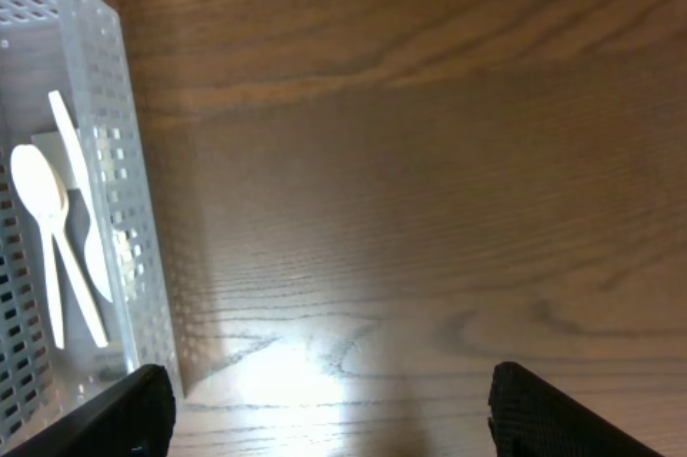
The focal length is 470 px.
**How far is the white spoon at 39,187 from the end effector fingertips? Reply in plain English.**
About 33.3cm.

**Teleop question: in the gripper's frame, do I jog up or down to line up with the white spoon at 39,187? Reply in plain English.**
Move down.

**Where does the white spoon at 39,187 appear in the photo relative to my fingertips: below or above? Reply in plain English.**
In the photo, the white spoon at 39,187 is above the fingertips.

